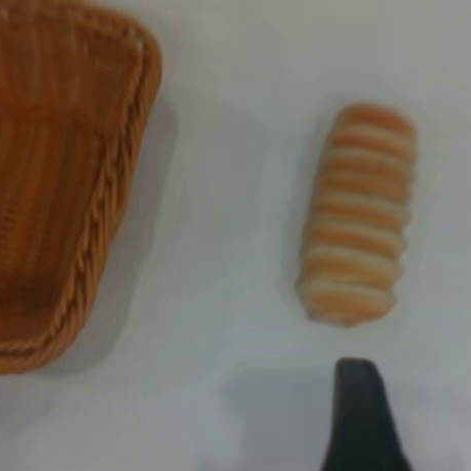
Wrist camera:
[request] Based on this photo, what's the distance between the basket seen at x=39, y=89 and the bread seen at x=354, y=244? Give it in centimeters. Digits only.
[reply] 21.8
[request] I'd like to know the width of the bread. Give it in centimeters. Digits only.
[reply] 5.8
[request] Whats the length of the bread
Give it in centimeters. Digits only.
[reply] 14.0
